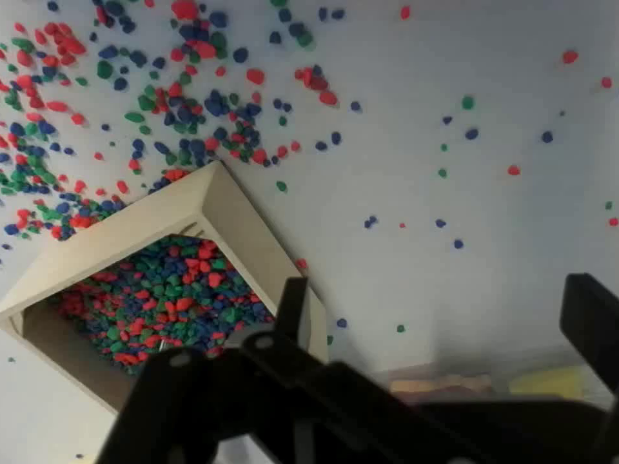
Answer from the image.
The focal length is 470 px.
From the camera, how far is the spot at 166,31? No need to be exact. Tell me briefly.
245 millimetres from the camera.

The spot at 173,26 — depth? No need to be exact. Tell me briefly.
Close to 245 millimetres.

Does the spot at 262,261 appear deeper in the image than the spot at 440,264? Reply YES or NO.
NO

